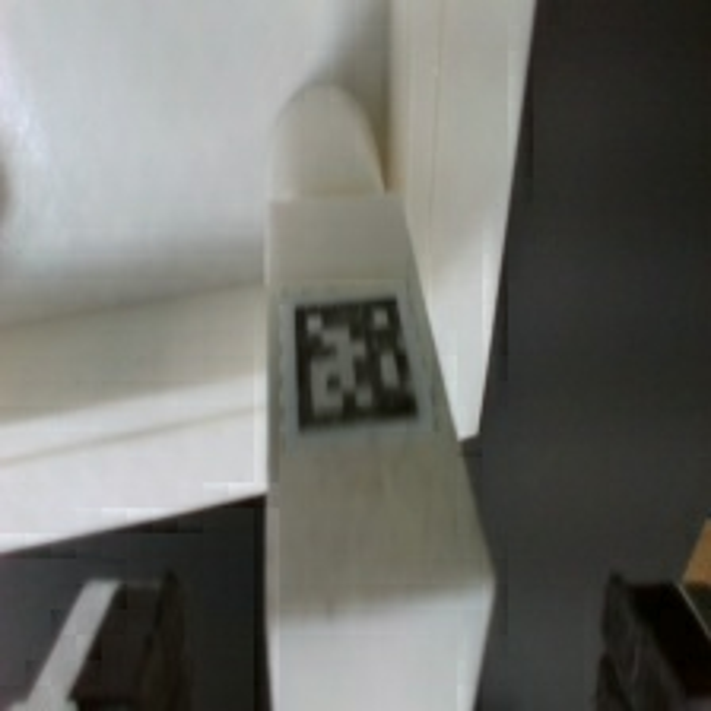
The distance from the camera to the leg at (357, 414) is 3.5 in.
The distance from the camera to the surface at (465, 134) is 4.6 in.
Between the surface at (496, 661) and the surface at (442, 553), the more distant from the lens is the surface at (496, 661).
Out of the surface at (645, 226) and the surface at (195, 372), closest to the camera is the surface at (195, 372).
